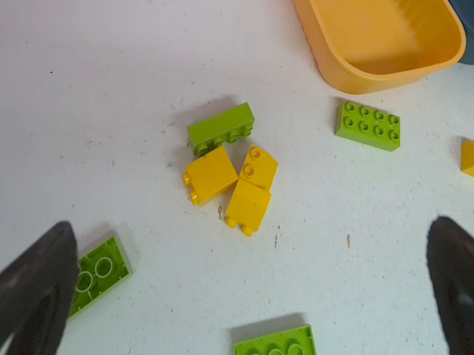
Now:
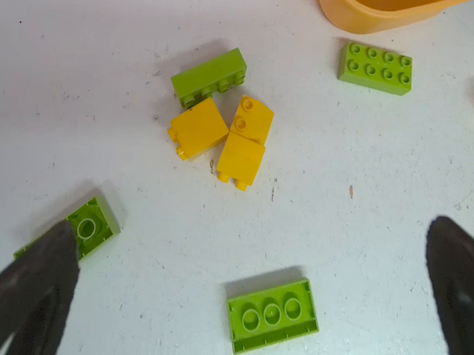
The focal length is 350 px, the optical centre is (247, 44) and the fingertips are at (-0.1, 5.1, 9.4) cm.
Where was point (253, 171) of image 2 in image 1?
[259, 217]
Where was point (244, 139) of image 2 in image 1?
[252, 186]
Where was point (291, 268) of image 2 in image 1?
[293, 314]
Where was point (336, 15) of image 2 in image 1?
[333, 77]
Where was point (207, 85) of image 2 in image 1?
[219, 135]
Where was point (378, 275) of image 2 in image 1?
[375, 324]
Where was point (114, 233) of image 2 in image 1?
[129, 273]
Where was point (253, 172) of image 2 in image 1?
[259, 218]
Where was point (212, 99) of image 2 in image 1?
[223, 147]
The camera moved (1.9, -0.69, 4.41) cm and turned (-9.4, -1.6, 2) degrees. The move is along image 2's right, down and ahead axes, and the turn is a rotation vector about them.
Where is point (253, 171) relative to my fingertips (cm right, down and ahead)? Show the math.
Same point in image 1: (259, 217)
Lens distortion: small, but non-square pixels can throw off triangulation
Depth by eye: about 28.3 cm
Right of the camera: about 0.5 cm
Down from the camera: about 9.6 cm
Offset = (right, down, depth) - fingertips = (0.5, 9.6, 28.3) - (-0.1, 5.1, 9.4) = (0.6, 4.5, 18.9) cm
Between the fingers? no
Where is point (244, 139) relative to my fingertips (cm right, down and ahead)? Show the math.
Same point in image 1: (252, 186)
Lens distortion: small
Corrected for the turn = (252, 186) rotated by (9.4, 1.6, -2) degrees = (265, 122)
Disparity in x = 265 - 244 = 21 px
Pixels from centre = 265 - 247 = 18 px
Depth = (focal length * move right - pixels from centre * move ahead) / disparity = (350 * 1.9 - 18 * 4.41) / 21 = (665 - 79.38) / 21 = 585.62 / 21 = 27.9 cm
Right of the camera: about -0.2 cm
Down from the camera: about 7.1 cm
Offset = (right, down, depth) - fingertips = (-0.2, 7.1, 27.9) - (-0.1, 5.1, 9.4) = (-0.1, 2.0, 18.5) cm
Between the fingers? no
